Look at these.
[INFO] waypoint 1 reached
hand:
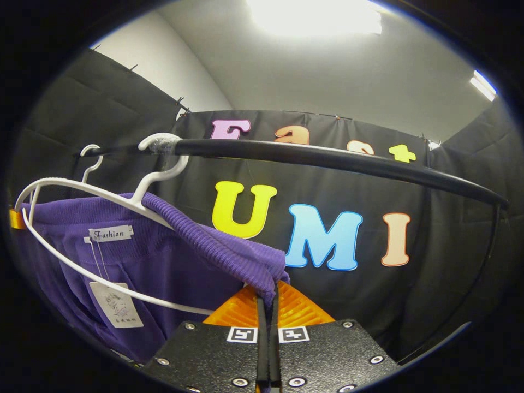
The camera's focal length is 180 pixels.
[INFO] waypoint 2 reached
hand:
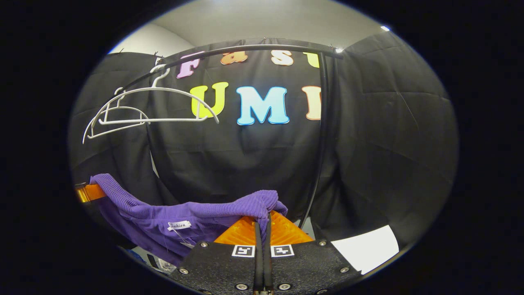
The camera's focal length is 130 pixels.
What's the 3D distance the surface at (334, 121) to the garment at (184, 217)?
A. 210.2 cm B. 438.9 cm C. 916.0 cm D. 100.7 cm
D
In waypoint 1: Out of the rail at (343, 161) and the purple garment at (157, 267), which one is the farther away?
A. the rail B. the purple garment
B
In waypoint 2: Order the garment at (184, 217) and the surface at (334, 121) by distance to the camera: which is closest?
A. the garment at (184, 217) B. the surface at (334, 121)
A
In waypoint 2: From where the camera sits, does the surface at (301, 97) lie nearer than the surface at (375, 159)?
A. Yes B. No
B
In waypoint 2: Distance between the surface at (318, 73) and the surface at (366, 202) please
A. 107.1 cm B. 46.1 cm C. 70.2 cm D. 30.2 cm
A
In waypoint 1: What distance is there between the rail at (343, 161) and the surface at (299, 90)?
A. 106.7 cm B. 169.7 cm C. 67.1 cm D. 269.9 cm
D
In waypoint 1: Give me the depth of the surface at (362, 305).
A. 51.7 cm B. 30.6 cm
A
